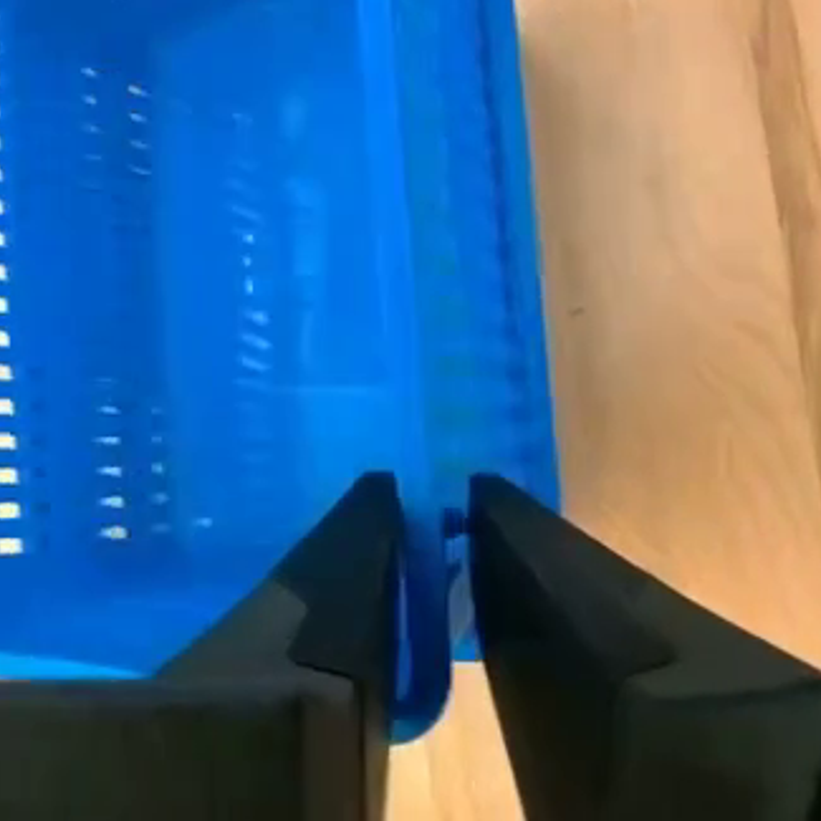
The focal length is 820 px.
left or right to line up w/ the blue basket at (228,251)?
left

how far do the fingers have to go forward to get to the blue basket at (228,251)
0.091 m

